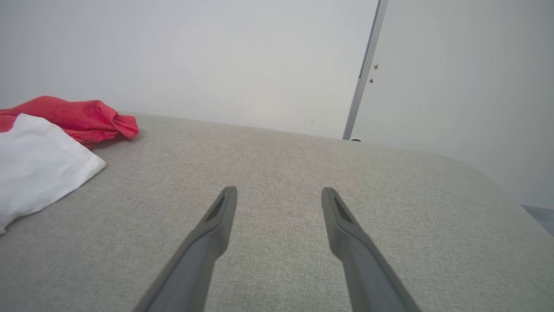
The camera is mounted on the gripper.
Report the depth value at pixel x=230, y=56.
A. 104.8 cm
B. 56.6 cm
B

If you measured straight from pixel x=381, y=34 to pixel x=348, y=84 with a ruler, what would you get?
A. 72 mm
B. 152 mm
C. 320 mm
B

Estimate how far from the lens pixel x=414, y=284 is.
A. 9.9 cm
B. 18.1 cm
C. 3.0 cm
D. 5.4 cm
B

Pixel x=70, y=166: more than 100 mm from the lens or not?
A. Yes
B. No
A

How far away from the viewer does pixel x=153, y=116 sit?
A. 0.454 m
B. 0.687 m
A

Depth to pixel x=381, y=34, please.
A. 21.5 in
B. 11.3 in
A

